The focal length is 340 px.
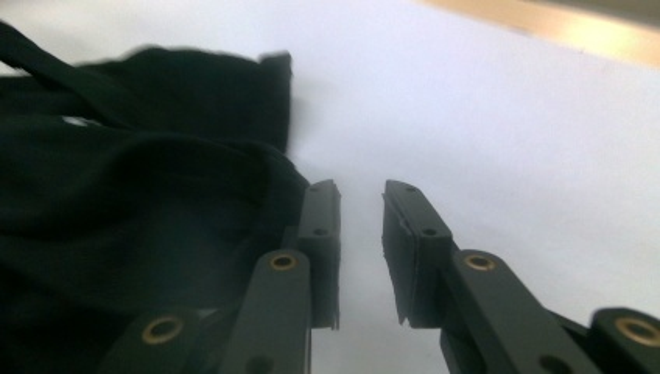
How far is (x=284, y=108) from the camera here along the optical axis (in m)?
0.187

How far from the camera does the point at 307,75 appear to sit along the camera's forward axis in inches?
9.02

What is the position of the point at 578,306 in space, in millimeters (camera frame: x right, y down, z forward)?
(101, 49, 136)

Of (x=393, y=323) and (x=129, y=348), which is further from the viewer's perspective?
(x=393, y=323)

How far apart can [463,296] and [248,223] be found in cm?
10.6

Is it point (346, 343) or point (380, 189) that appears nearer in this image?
point (346, 343)

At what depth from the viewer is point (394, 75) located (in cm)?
22.7

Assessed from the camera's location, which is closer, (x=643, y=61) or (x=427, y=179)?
(x=427, y=179)

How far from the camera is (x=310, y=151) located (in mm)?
188

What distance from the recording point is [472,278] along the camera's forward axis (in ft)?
0.204

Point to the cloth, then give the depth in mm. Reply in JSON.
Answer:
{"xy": [117, 217], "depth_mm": 141}

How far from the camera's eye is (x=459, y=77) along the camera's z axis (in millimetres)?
225

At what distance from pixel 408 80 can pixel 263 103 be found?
10.0cm

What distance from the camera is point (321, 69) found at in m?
0.233

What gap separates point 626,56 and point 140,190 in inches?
14.04

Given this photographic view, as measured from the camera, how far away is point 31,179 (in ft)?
0.481

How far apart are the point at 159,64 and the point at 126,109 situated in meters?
0.034

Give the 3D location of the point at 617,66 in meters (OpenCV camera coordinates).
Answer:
(0.196, -0.081, 0.228)
